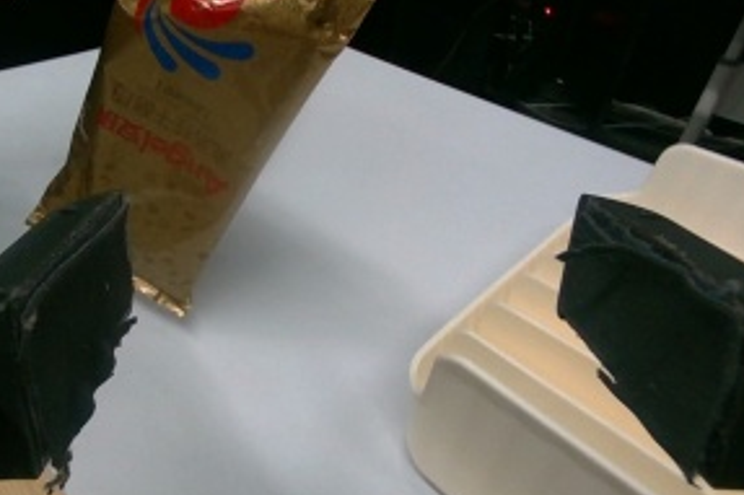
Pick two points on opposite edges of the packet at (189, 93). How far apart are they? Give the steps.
Actual size ≈ 8.2 cm
Endpoints: (104, 42), (275, 145)
Size in pixels = √((275 − 104)² + (145 − 42)²) = 200 px
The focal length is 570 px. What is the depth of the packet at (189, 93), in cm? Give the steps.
Distance = focal length × actual size ÷ size in pixels = 570 × 8.2 ÷ 200 = 23.4 cm
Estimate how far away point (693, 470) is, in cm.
7.0
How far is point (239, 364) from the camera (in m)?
0.292
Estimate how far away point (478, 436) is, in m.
0.196
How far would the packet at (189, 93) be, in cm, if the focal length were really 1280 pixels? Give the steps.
Distance = focal length × actual size ÷ size in pixels = 1280 × 8.2 ÷ 200 = 52.5 cm
